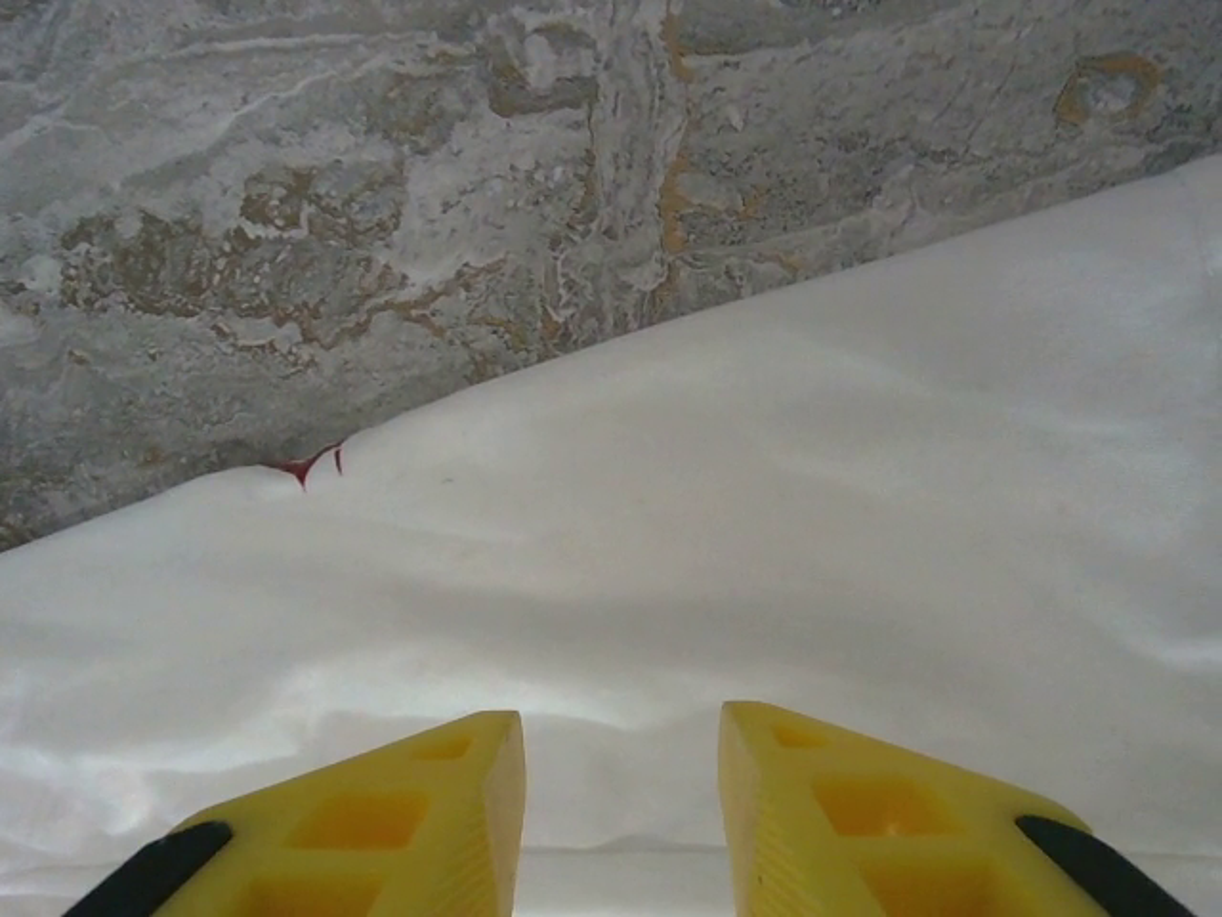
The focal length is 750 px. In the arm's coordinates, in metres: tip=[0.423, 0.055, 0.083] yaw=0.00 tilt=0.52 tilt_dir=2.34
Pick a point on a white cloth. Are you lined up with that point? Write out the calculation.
White cloth: pixel (902, 497)
Where the gripper would land: (737, 608)
Gap right in the picture ≈ 0.031 m
Gap up in the picture ≈ 0.023 m
Picture right, in the arm's axes = (cos(yaw), sin(yaw)) = (cos(0.00), sin(0.00)) = (1.000, 0.000)
Picture up, in the arm's axes = (-sin(yaw), cos(yaw)) = (0.000, 1.000)
Move = gap right × picture right + gap up × picture up = 0.031 × (1.000, 0.000) + 0.023 × (0.000, 1.000) = (0.031, 0.023) m
Goal = tip + move = (0.423, 0.055) + (0.031, 0.023) = (0.454, 0.078) m
Length of the move = √(0.031² + 0.023²) = 0.039 m
Lined up (within 0.02 m)? 0.039 ≥ 0.02, so no
